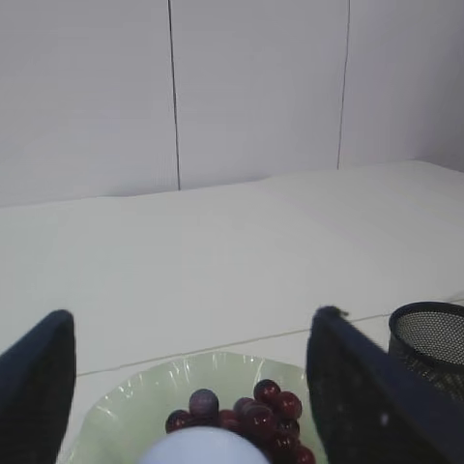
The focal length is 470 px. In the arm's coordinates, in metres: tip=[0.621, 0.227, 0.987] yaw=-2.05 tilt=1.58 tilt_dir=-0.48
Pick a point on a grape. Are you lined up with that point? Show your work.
Grape: pixel (266, 391)
Where the gripper would land if lowered straight down: (191, 444)
Gap right in the picture ≈ 0.050 m
Gap up in the picture ≈ 0.152 m
Picture right, in the arm's axes = (cos(yaw), sin(yaw)) = (cos(-2.05), sin(-2.05)) = (-0.461, -0.887)
Picture up, in the arm's axes = (-sin(yaw), cos(yaw)) = (0.887, -0.461)
Move = gap right × picture right + gap up × picture up = 0.050 × (-0.461, -0.887) + 0.152 × (0.887, -0.461) = (0.112, -0.114) m
Target = tip + move = (0.621, 0.227) + (0.112, -0.114) = (0.733, 0.113) m
Length of the move = √(0.112² + (-0.114)²) = 0.160 m
Lined up (within 0.02 m)? 0.160 ≥ 0.02, so no
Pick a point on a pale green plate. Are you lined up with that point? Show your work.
Pale green plate: pixel (125, 422)
Where the gripper would land if lowered straight down: (191, 444)
Gap right in the picture ≈ -0.048 m
Gap up in the picture ≈ 0.185 m
Picture right, in the arm's axes = (cos(yaw), sin(yaw)) = (cos(-2.05), sin(-2.05)) = (-0.461, -0.887)
Picture up, in the arm's axes = (-sin(yaw), cos(yaw)) = (0.887, -0.461)
Move = gap right × picture right + gap up × picture up = -0.048 × (-0.461, -0.887) + 0.185 × (0.887, -0.461) = (0.186, -0.043) m
Target = tip + move = (0.621, 0.227) + (0.186, -0.043) = (0.807, 0.184) m
Length of the move = √(0.186² + (-0.043)²) = 0.191 m
Lined up (within 0.02 m)? 0.191 ≥ 0.02, so no
